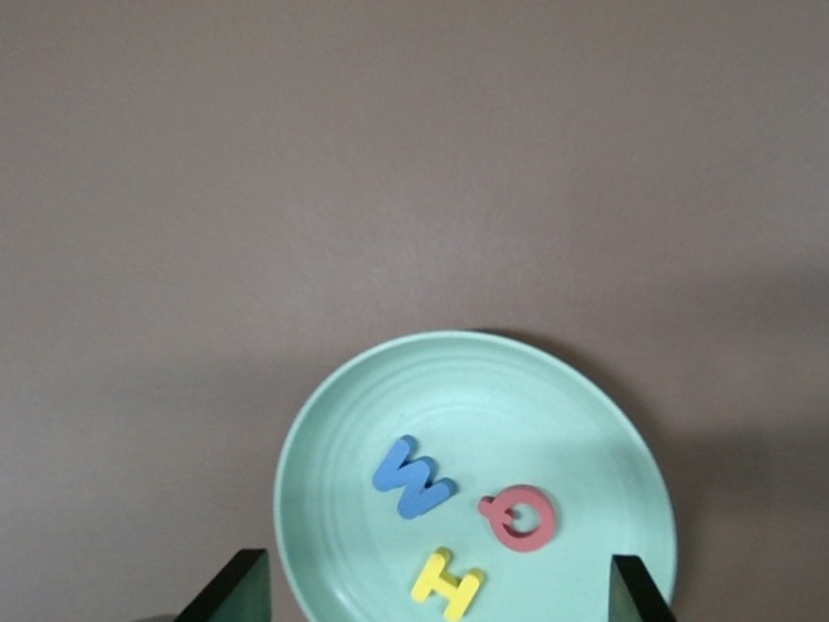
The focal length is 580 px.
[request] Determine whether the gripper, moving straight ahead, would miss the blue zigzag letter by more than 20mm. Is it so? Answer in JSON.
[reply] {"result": true}
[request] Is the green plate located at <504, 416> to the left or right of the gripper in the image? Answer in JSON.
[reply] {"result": "right"}
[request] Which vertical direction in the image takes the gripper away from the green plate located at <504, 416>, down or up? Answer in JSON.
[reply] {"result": "down"}
